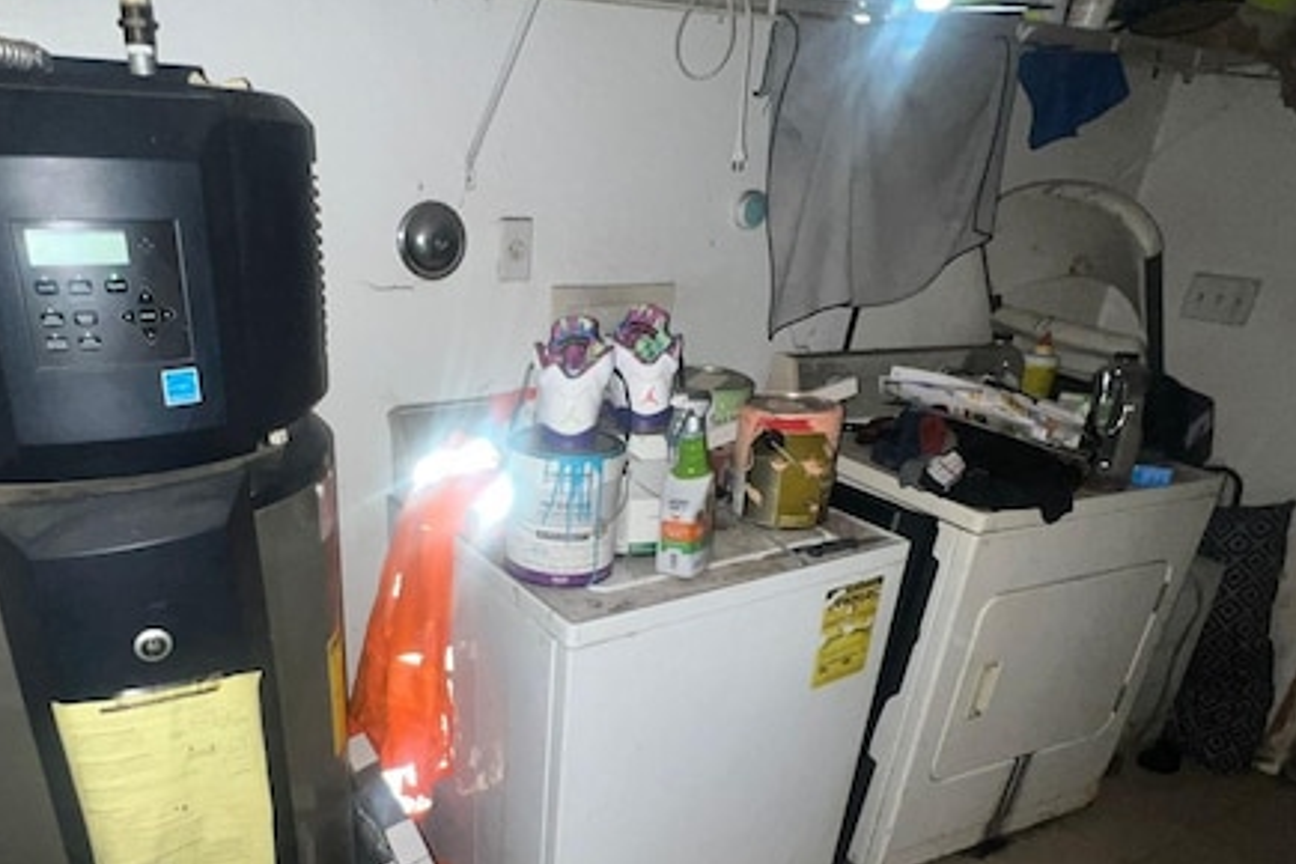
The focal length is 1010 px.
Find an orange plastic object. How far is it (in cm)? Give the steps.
Location: (415, 642)
Edge pixels: (409, 814), (436, 484)
Apparent span = √((436 − 409)² + (814 − 484)²) = 331 px
Physical span ≈ 51.5 cm
Distance = focal length × physical span / apparent span = 1010 × 51.5 / 331 = 157.1 cm
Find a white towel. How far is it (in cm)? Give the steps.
Location: (883, 153)
Edge pixels: (776, 332), (939, 16)
Apparent span = √((939 − 776)² + (332 − 16)²) = 356 px
Physical span ≈ 66.3 cm
Distance = focal length × physical span / apparent span = 1010 × 66.3 / 356 = 188.1 cm
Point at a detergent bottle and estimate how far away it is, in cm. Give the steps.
Location: (686, 493)
Edge pixels: (683, 576), (692, 391)
Apparent span = √((692 − 683)² + (576 − 391)²) = 185 px
Physical span ≈ 25.1 cm
Distance = focal length × physical span / apparent span = 1010 × 25.1 / 185 = 137.0 cm
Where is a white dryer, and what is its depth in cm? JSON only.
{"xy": [1008, 656], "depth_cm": 178.4}
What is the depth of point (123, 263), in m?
0.93
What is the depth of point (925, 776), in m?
1.87
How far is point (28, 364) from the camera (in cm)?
93.0
